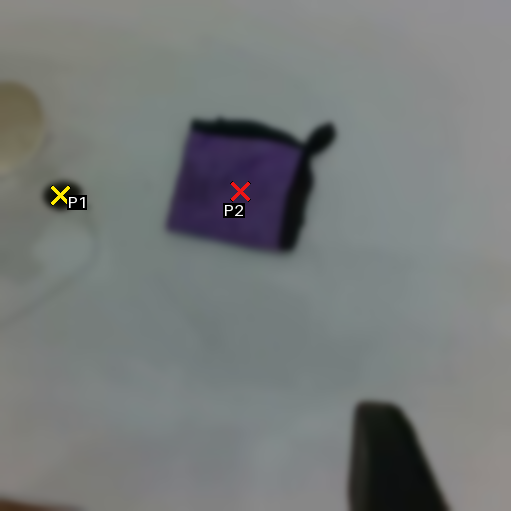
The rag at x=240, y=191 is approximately 5in in width.
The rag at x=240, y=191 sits 23in from the camera.
